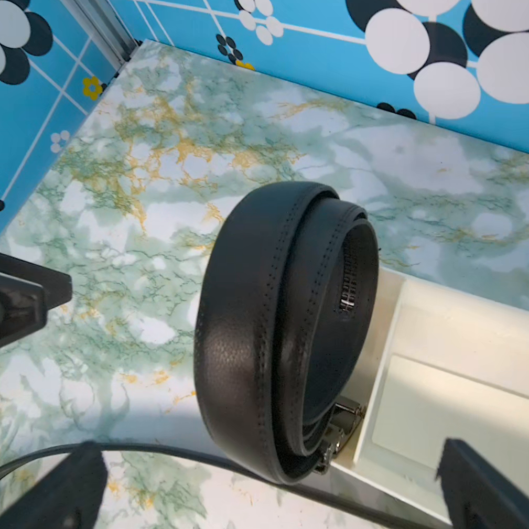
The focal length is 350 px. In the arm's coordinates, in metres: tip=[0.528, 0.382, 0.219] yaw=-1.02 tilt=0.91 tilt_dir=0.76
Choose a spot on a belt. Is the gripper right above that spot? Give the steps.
Belt: at (293, 263)
Where the gripper would land: (301, 449)
Gap right in the image ≈ 0.006 m (as if seen from straight overhead; perspective puts the point's pixel left of the landing spot)
Gap up in the image ≈ 0.065 m
Image right, in the arm's axes = (cos(yaw), sin(yaw)) = (cos(-1.02), sin(-1.02)) = (0.523, -0.852)
Image up, in the arm's axes = (-sin(yaw), cos(yaw)) = (0.852, 0.523)
Move = gap right × image right + gap up × image up = 0.006 × (0.523, -0.852) + 0.065 × (0.852, 0.523) = (0.059, 0.029) m
Target = tip + move = (0.528, 0.382) + (0.059, 0.029) = (0.587, 0.411) m
Distance to move = √(0.059² + 0.029²) = 0.066 m
Lined up (within 0.02 m)? 0.066 ≥ 0.02, so no
